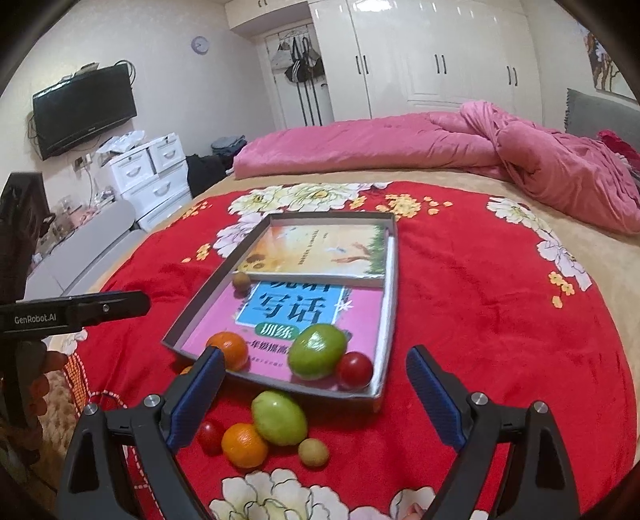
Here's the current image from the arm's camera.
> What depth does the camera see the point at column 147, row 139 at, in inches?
approximately 42.5 inches
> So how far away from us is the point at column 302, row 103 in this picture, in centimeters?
approximately 268.9 centimeters
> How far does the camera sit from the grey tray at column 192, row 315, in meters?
approximately 0.266 meters
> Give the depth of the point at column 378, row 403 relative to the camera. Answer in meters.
approximately 0.159 meters
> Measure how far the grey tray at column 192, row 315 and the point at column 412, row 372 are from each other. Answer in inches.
approximately 10.0 inches
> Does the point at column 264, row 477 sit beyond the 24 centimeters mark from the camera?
no
